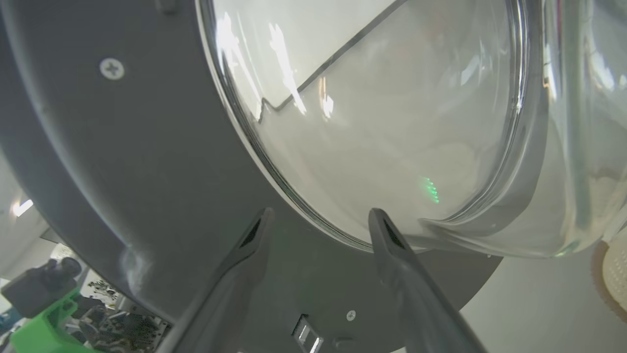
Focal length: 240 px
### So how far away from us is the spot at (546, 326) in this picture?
The depth is 34.6 cm.

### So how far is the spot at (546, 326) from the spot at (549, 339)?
Estimated: 1.8 cm.

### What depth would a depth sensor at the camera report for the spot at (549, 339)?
About 33.5 cm from the camera.

